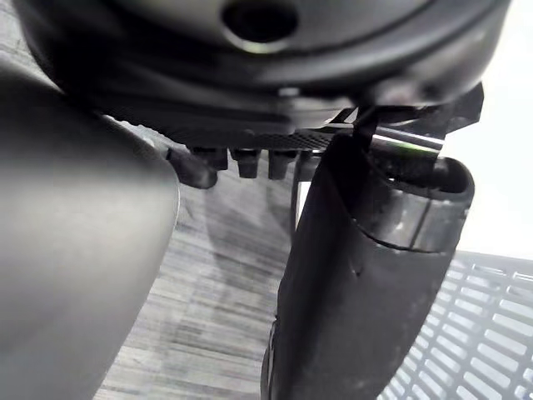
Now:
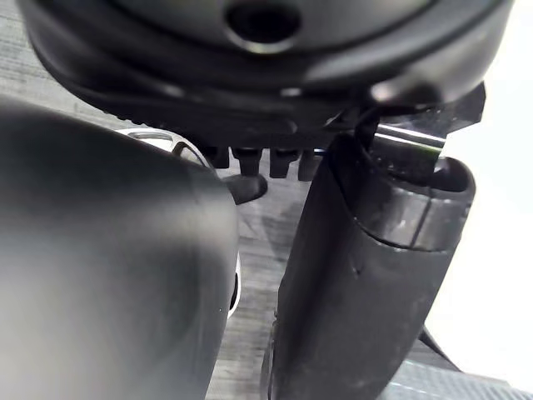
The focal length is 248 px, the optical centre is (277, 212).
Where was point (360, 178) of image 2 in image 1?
on the gripper
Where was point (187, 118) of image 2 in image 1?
on the gripper
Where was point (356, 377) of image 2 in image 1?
on the gripper
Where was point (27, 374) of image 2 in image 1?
out of view
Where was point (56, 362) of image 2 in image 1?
out of view
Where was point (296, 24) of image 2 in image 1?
on the gripper
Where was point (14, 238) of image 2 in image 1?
out of view
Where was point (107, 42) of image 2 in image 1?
on the gripper
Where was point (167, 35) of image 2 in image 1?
on the gripper
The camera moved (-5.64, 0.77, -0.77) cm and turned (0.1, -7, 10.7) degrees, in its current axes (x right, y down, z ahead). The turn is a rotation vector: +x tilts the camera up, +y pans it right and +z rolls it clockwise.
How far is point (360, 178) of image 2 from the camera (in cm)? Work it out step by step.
Same point in image 1: it moves with the camera, so can't triangulate
Estimated depth ≈ 5.0 cm
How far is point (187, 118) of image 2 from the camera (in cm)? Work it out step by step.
Same point in image 1: it moves with the camera, so can't triangulate
Estimated depth ≈ 6.0 cm
